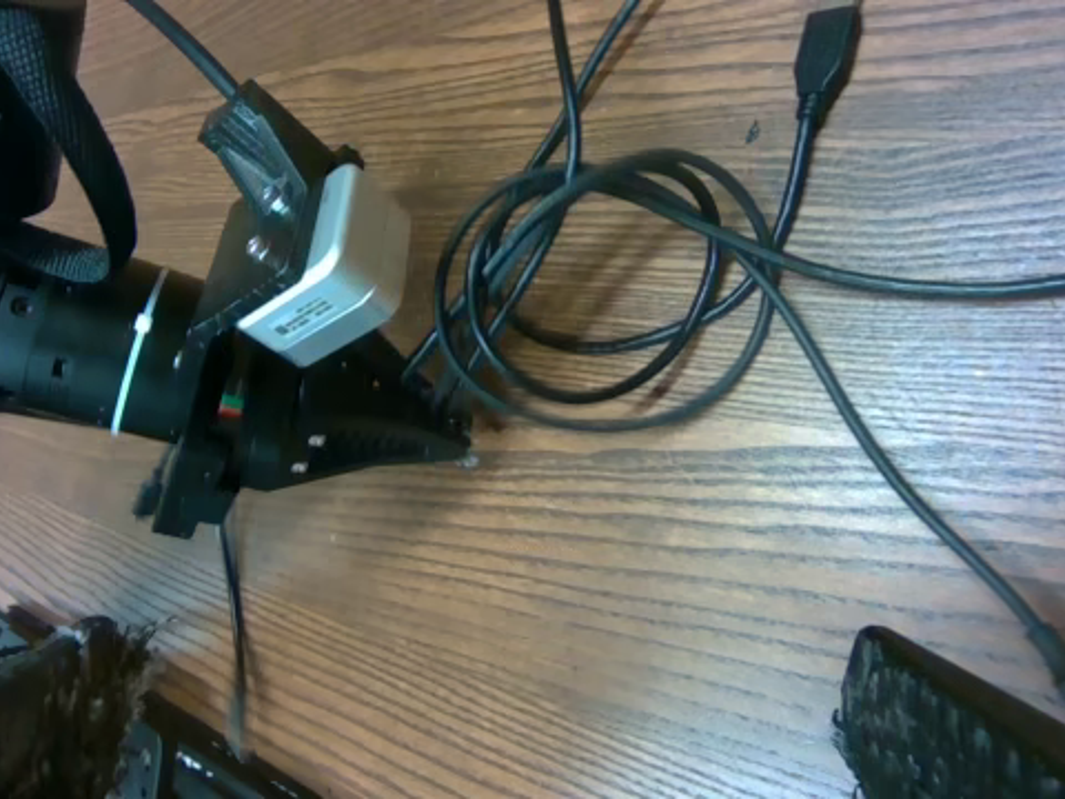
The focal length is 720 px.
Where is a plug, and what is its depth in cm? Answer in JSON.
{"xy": [839, 41], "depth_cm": 23.2}
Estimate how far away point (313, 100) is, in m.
0.387
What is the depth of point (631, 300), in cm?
27.2
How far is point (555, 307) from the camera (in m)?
0.291
